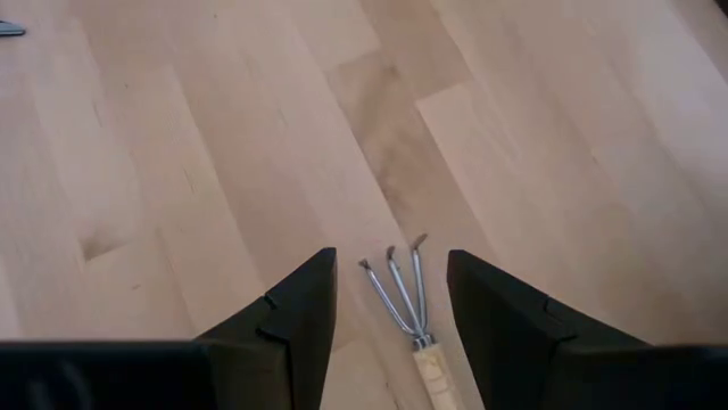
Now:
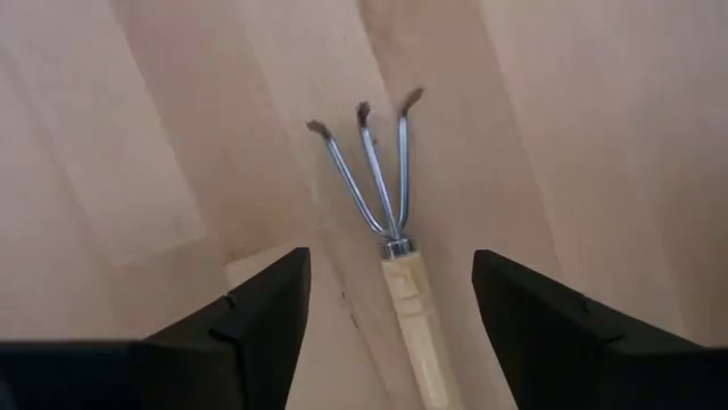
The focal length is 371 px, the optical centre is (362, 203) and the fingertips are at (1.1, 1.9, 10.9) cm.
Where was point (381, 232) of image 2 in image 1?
[410, 332]
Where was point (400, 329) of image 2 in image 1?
[432, 404]
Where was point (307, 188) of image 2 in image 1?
[355, 304]
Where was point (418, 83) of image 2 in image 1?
[423, 230]
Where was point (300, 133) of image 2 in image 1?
[349, 267]
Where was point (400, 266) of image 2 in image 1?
[427, 354]
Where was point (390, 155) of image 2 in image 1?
[410, 276]
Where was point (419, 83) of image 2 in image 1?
[424, 230]
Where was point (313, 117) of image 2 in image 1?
[360, 258]
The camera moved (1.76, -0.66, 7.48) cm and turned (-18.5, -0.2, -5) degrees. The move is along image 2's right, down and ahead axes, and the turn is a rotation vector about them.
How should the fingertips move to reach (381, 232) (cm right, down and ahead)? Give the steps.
Match in image 1: (410, 332)
Lens distortion: small
Without the rotation = (410, 332) rotated by (18.5, 0.2, 5) degrees = (403, 211)
Shift in x = 403 - 381 = 22 px
Pixels from centre = 403 - 362 = 41 px
Depth = (focal length × move right - pixels from centre × move ahead) / shift = (371 × 1.76 - 41 × 7.48) / 22 = (652.96 - 306.68) / 22 = 346.28 / 22 = 15.7 cm
Right of the camera = (x - centre x) × depth / focal length = (381 - 362) × 15.7 / 371 = 0.8 cm
Down from the camera = (y - centre y) × depth / focal length = (232 - 203) × 15.7 / 371 = 1.2 cm
Offset = (right, down, depth) - fingertips = (0.8, 1.2, 15.7) - (1.1, 1.9, 10.9) = (-0.3, -0.7, 4.8) cm
Between the fingers? no
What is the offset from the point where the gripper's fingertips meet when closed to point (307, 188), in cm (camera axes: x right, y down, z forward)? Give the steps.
Match in image 1: (355, 304)
Lens distortion: small
Without the rotation = (355, 304) rotated by (18.5, 0.2, 5) degrees = (353, 181)
Shift in x = 353 - 307 = 46 px
Pixels from centre = 353 - 362 = -9 px
Depth = (focal length × move right - pixels from centre × move ahead) / shift = (371 × 1.76 - (-9) × 7.48) / 46 = (652.96 - (-67.32)) / 46 = 720.28 / 46 = 15.7 cm
Right of the camera = (x - centre x) × depth / focal length = (307 - 362) × 15.7 / 371 = -2.3 cm
Down from the camera = (y - centre y) × depth / focal length = (188 - 203) × 15.7 / 371 = -0.6 cm
Offset = (right, down, depth) - fingertips = (-2.3, -0.6, 15.7) - (1.1, 1.9, 10.9) = (-3.4, -2.5, 4.8) cm
Between the fingers? no
